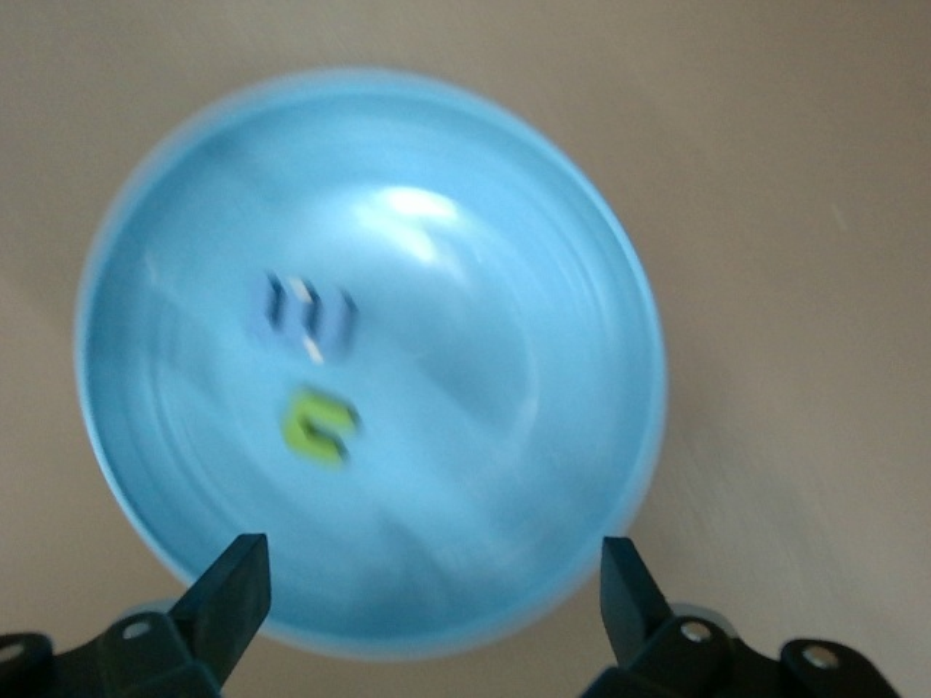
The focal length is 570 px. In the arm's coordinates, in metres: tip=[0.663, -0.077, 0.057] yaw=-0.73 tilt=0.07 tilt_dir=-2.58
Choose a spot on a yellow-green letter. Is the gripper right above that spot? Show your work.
Yellow-green letter: at (298, 428)
Spot straight below the gripper: (446, 495)
Gap right in the image ≈ -0.054 m
Gap up in the image ≈ 0.028 m
Image right, in the arm's axes = (cos(yaw), sin(yaw)) = (cos(-0.73), sin(-0.73)) = (0.745, -0.667)
Image up, in the arm's axes = (-sin(yaw), cos(yaw)) = (0.667, 0.745)
Move = gap right × image right + gap up × image up = -0.054 × (0.745, -0.667) + 0.028 × (0.667, 0.745) = (-0.022, 0.057) m
New position = tip + move = (0.663, -0.077) + (-0.022, 0.057) = (0.641, -0.020) m
Length of the move = √((-0.022)² + 0.057²) = 0.061 m
Lined up (within 0.02 m)? 0.061 ≥ 0.02, so no
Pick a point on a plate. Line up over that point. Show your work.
Plate: at (480, 435)
Spot straight below the gripper: (446, 495)
Gap right in the image ≈ 0.014 m
Gap up in the image ≈ 0.023 m
Image right, in the arm's axes = (cos(yaw), sin(yaw)) = (cos(-0.73), sin(-0.73)) = (0.745, -0.667)
Image up, in the arm's axes = (-sin(yaw), cos(yaw)) = (0.667, 0.745)
Move = gap right × image right + gap up × image up = 0.014 × (0.745, -0.667) + 0.023 × (0.667, 0.745) = (0.026, 0.008) m
New position = tip + move = (0.663, -0.077) + (0.026, 0.008) = (0.689, -0.069) m
Length of the move = √(0.026² + 0.008²) = 0.027 m
Lined up already (within 0.02 m)? 0.027 ≥ 0.02, so no
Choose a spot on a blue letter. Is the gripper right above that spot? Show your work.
Blue letter: at (303, 313)
Spot straight below the gripper: (446, 495)
Gap right in the image ≈ -0.049 m
Gap up in the image ≈ 0.071 m
Image right, in the arm's axes = (cos(yaw), sin(yaw)) = (cos(-0.73), sin(-0.73)) = (0.745, -0.667)
Image up, in the arm's axes = (-sin(yaw), cos(yaw)) = (0.667, 0.745)
Move = gap right × image right + gap up × image up = -0.049 × (0.745, -0.667) + 0.071 × (0.667, 0.745) = (0.011, 0.086) m
New position = tip + move = (0.663, -0.077) + (0.011, 0.086) = (0.674, 0.009) m
Length of the move = √(0.011² + 0.086²) = 0.087 m
Lined up (within 0.02 m)? 0.087 ≥ 0.02, so no
